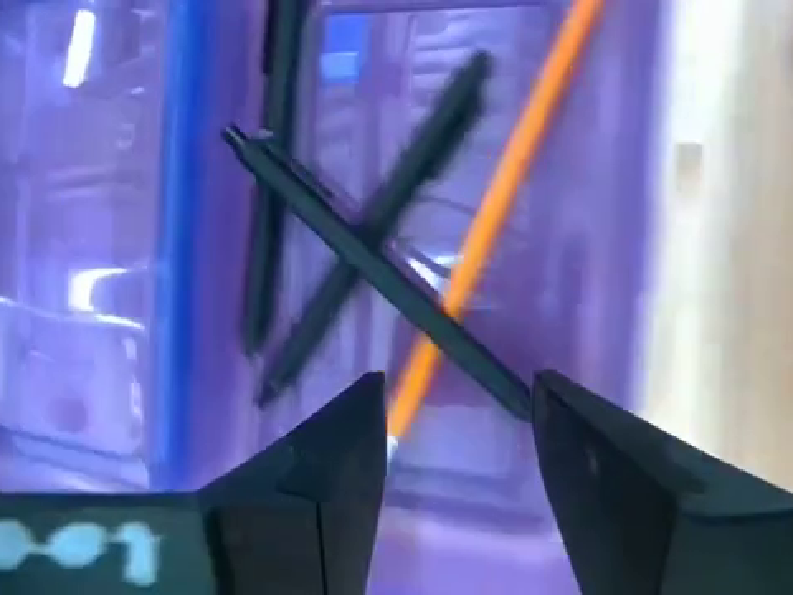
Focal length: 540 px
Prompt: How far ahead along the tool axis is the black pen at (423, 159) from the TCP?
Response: 9.0cm

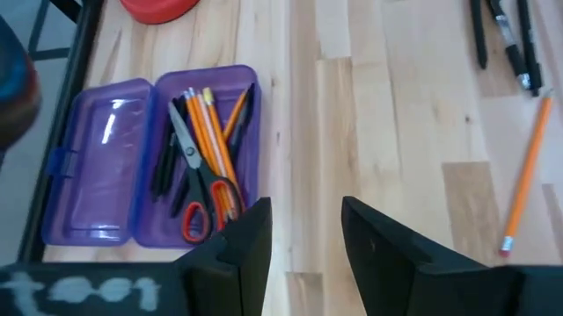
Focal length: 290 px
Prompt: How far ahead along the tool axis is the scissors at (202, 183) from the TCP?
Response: 20.1cm

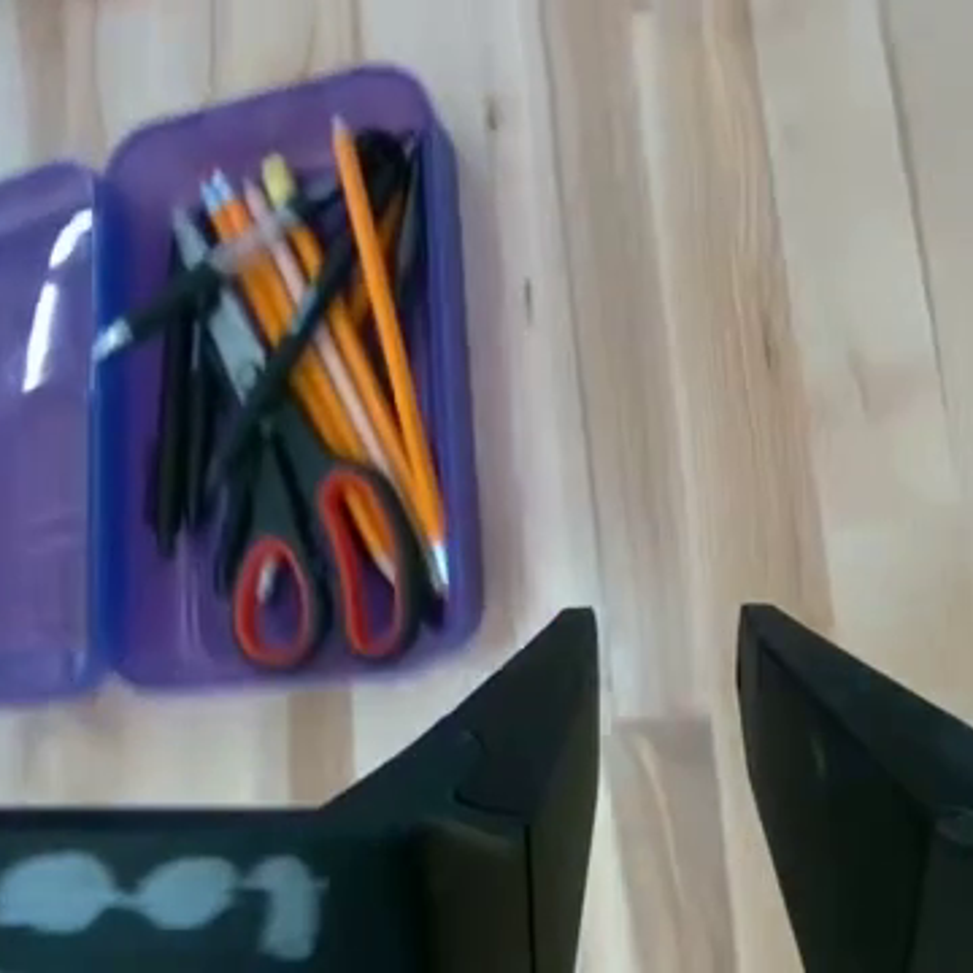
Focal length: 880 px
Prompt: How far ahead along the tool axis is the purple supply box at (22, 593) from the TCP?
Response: 22.7cm

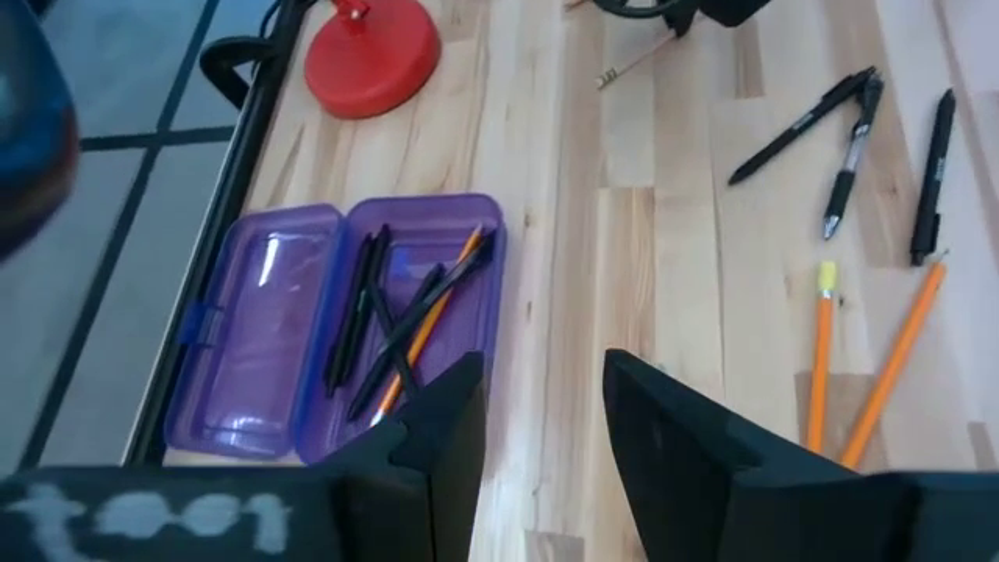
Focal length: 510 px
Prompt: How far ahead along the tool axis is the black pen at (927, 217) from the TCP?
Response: 23.7cm

